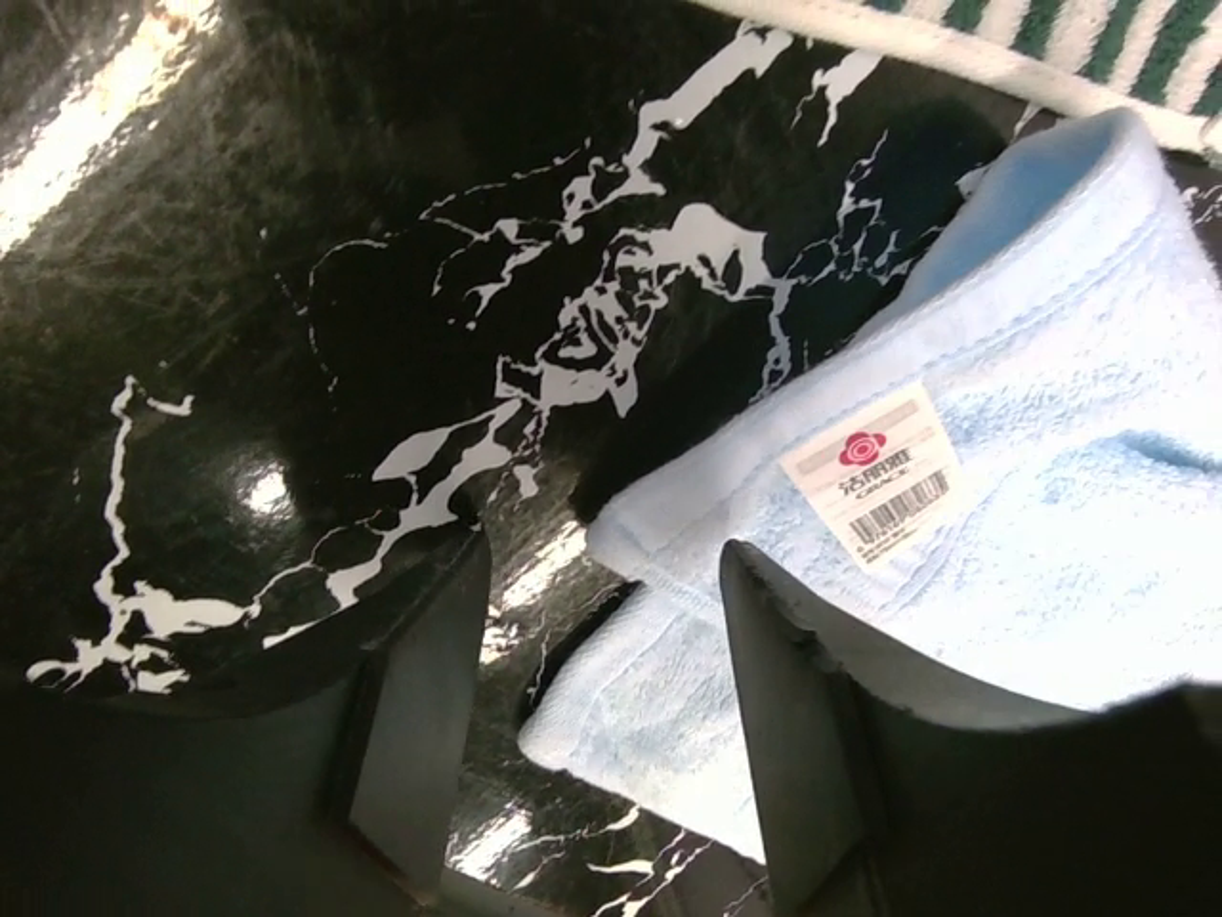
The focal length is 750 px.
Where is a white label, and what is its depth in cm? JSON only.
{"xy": [881, 476], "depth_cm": 15.4}
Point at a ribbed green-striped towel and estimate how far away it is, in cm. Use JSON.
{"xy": [1066, 56], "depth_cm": 13.5}
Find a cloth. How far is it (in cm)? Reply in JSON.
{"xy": [1058, 319], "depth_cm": 13.6}
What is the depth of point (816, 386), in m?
0.137
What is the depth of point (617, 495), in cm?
15.2
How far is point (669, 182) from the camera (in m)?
0.129
